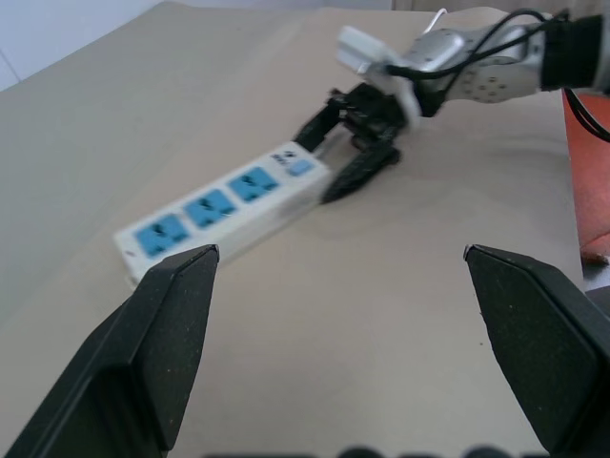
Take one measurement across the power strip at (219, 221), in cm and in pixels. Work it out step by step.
True size ≈ 18.9 cm
Edge pixels: (128, 268), (326, 166)
Size in the image = √((326 - 128)² + (268 - 166)²) = 223 px
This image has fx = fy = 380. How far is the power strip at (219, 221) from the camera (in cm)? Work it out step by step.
Depth = focal length × true size / size in the image = 380 × 18.9 / 223 = 32.2 cm
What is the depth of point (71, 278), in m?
0.304
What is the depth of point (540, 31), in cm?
31.2
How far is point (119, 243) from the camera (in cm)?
31.3
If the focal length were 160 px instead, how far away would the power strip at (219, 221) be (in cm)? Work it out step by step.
Depth = focal length × true size / size in the image = 160 × 18.9 / 223 = 13.6 cm
